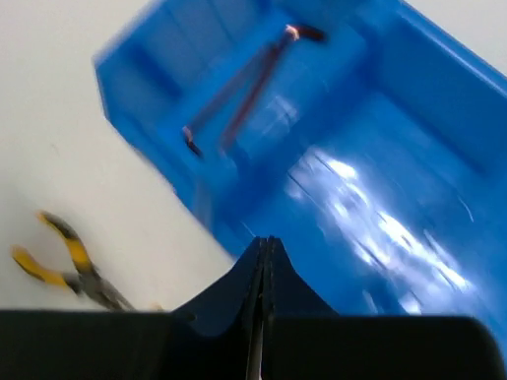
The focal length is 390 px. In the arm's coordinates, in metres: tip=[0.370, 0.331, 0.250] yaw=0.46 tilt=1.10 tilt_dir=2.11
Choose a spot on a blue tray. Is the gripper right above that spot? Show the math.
Blue tray: at (419, 188)
Going straight down, the gripper lands at: (314, 271)
Error right in the picture ≈ 0.102 m
Error up in the picture ≈ 0.078 m
Picture right, in the arm's axes = (cos(yaw), sin(yaw)) = (cos(0.46), sin(0.46)) = (0.896, 0.444)
Picture up, in the arm's axes = (-sin(yaw), cos(yaw)) = (-0.444, 0.896)
Move = error right · picture right + error up · picture up = 0.102 · (0.896, 0.444) + 0.078 · (-0.444, 0.896) = (0.057, 0.115) m
Target = tip + move = (0.370, 0.331) + (0.057, 0.115) = (0.427, 0.446) m
Distance to move = √(0.057² + 0.115²) = 0.128 m
Lined up (within 0.02 m)? 0.128 ≥ 0.02, so no
